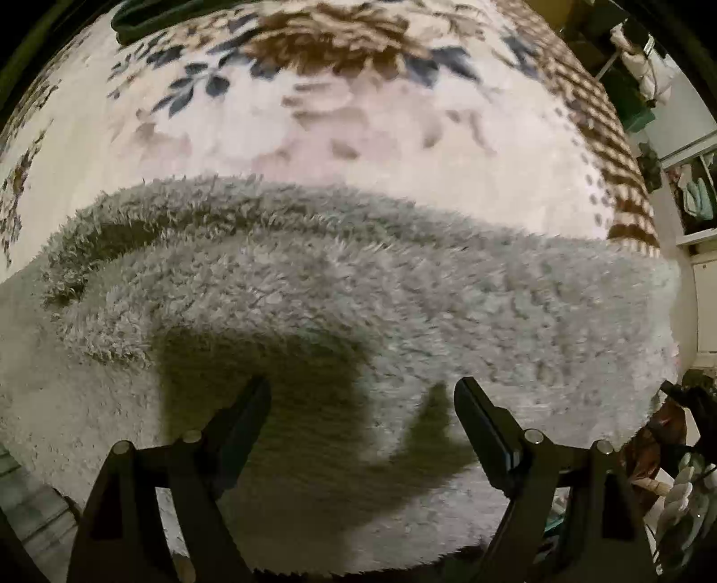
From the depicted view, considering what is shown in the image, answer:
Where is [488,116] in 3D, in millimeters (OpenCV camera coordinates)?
(85, -135, 143)

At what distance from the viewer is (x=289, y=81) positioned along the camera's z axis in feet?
0.406

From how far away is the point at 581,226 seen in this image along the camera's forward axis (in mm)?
155

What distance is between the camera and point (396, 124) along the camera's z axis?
135 mm

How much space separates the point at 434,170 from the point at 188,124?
0.157m

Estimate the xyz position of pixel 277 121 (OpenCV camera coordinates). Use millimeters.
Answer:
(-52, -109, 125)

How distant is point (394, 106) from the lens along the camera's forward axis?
0.134 m

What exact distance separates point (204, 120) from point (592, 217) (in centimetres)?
28.9

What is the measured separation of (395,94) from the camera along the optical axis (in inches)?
5.25

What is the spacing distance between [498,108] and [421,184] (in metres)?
0.103

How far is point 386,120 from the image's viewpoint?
134 mm

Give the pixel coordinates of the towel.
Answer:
(358,287)

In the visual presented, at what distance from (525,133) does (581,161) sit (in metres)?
0.068

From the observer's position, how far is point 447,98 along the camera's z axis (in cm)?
13.8

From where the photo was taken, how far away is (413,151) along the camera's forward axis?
138 mm
